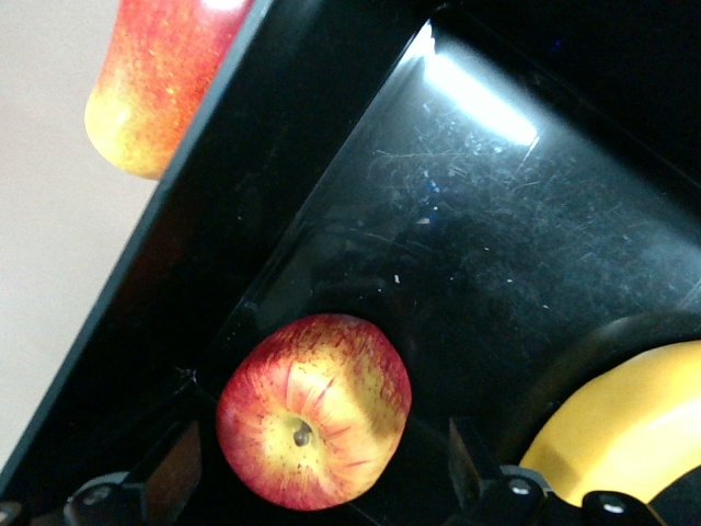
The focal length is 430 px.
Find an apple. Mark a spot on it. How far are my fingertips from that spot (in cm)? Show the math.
Where the fingertips would meet: pixel (327, 428), depth ~ 16.4 cm
Apple: pixel (314, 412), depth ~ 14.2 cm
Ahead = object depth - fingertip depth = 14.2 - 16.4 = -2.2 cm
Right of the fingertips ~ -0.3 cm
Down from the fingertips ~ -1.4 cm
Total distance = sqrt(ahead**2 + right**2 + down**2) = sqrt((-2.2)**2 + (-0.3)**2 + (-1.4)**2) = 2.6 cm
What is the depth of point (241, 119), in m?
0.104
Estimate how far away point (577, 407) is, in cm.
17.8
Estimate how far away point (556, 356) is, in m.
0.191
